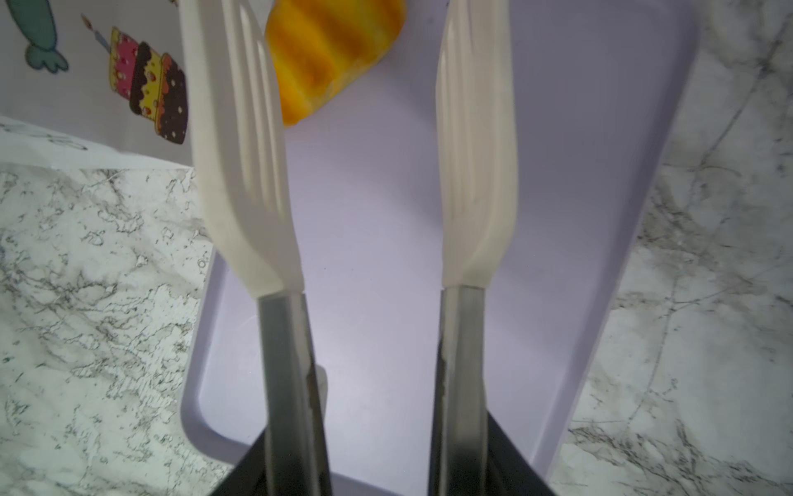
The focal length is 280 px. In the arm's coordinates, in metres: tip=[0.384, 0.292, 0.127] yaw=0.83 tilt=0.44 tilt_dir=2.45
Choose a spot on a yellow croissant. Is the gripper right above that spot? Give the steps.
Yellow croissant: pixel (328, 38)
Going straight down, the gripper lands at: (385, 308)
Offset right in the image ≈ -0.029 m
Offset up in the image ≈ 0.153 m
Image right, in the arm's axes = (cos(yaw), sin(yaw)) = (cos(0.83), sin(0.83)) = (0.675, 0.738)
Image up, in the arm's axes = (-sin(yaw), cos(yaw)) = (-0.738, 0.675)
Move = offset right · image right + offset up · image up = -0.029 · (0.675, 0.738) + 0.153 · (-0.738, 0.675) = (-0.132, 0.082) m
Target = tip + move = (0.384, 0.292) + (-0.132, 0.082) = (0.252, 0.374) m
Distance to move = √((-0.132)² + 0.082²) = 0.155 m
Lined up (within 0.02 m)? 0.155 ≥ 0.02, so no
